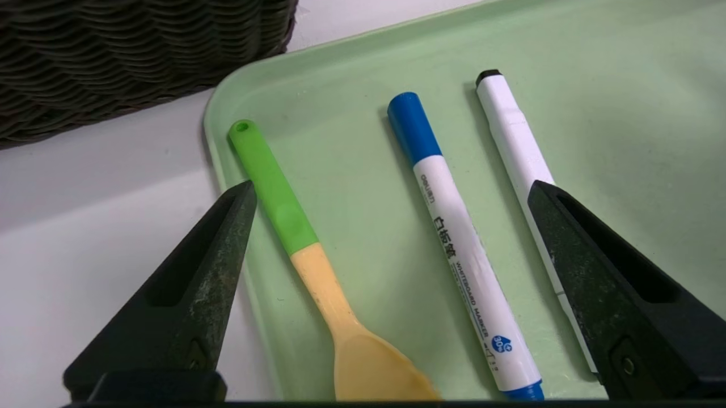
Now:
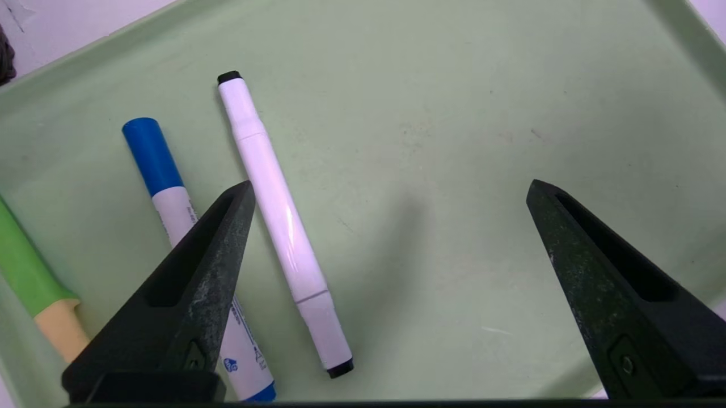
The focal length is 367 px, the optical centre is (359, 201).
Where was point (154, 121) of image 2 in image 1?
[418, 98]
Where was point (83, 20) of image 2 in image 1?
[347, 20]
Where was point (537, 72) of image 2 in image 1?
out of view
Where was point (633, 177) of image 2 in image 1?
out of view
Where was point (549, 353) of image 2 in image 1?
out of view
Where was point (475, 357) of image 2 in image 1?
out of view
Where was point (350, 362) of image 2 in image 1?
hidden
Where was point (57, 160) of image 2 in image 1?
[314, 122]
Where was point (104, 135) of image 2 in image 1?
[360, 109]
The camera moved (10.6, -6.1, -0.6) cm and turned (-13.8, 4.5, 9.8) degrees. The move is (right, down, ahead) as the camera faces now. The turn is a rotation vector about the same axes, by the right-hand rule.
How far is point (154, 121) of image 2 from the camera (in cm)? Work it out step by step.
Match in image 1: (418, 98)
Lens distortion: small
Corrected for the turn = (418, 98) rotated by (13.8, -4.5, -9.8) degrees = (365, -12)
Parallax in x = 365 - 154 = 211 px
Pixels from centre = 365 - 359 = 6 px
Depth = (focal length * move right - pixels from centre * move ahead) / parallax = (367 * 10.6 - 6 * (-0.6)) / 211 = (3890.2 - (-3.6)) / 211 = 3893.8 / 211 = 18.5 cm
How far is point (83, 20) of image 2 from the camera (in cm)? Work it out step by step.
Match in image 1: (347, 20)
Lens distortion: small
Corrected for the turn = (347, 20) rotated by (13.8, -4.5, -9.8) degrees = (269, -101)
Parallax in x = 269 - 83 = 186 px
Pixels from centre = 269 - 359 = -90 px
Depth = (focal length * move right - pixels from centre * move ahead) / parallax = (367 * 10.6 - (-90) * (-0.6)) / 186 = (3890.2 - 54) / 186 = 3836.2 / 186 = 20.6 cm
